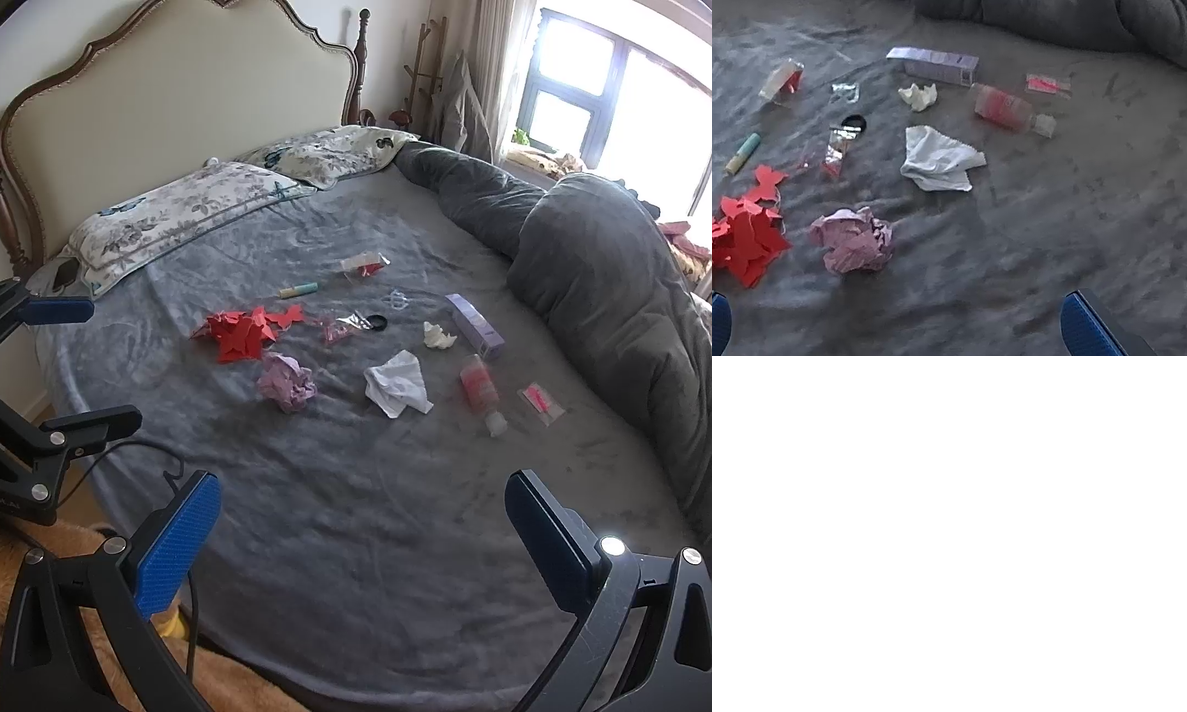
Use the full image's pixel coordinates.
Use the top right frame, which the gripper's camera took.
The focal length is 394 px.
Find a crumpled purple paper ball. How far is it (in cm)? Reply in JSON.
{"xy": [855, 240], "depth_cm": 35.6}
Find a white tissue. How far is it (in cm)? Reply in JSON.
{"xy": [938, 166], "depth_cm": 45.5}
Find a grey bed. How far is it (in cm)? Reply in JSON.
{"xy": [1019, 308], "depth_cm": 33.9}
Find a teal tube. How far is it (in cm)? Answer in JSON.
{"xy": [742, 153], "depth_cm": 50.2}
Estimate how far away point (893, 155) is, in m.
0.489
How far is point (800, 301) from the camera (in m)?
0.360
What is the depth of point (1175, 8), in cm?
49.5
